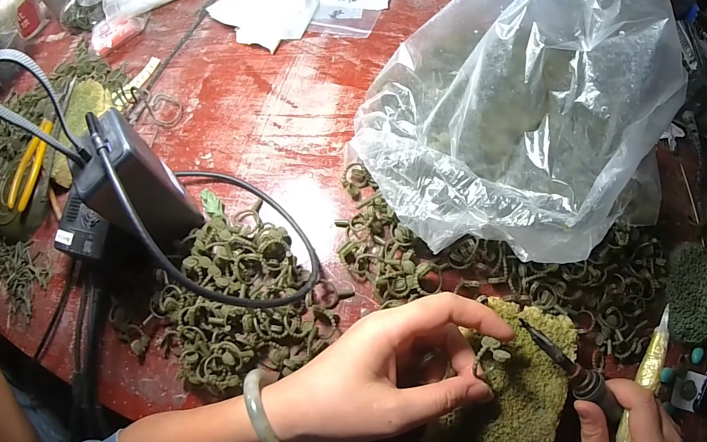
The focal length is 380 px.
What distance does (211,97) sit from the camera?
362 millimetres

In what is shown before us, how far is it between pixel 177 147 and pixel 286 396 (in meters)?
0.268

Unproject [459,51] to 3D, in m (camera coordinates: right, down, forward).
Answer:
(0.073, -0.124, 0.245)

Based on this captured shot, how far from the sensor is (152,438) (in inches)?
7.70

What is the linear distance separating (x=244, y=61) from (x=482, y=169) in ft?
0.942

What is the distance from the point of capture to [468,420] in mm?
210

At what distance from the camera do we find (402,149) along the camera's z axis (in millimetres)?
233

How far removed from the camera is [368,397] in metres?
0.176

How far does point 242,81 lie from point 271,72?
0.106ft

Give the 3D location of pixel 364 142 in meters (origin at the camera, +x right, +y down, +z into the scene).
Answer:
(0.007, -0.058, 0.271)

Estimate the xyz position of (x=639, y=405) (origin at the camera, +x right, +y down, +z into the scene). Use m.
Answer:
(0.184, 0.125, 0.172)

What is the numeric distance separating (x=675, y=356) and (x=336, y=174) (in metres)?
0.372

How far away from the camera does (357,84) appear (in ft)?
1.167

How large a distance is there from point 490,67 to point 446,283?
0.166m

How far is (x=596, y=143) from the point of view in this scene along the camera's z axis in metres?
0.192

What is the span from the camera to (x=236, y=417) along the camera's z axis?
19.4 cm

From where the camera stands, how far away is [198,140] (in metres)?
0.345

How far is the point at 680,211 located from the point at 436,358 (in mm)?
320
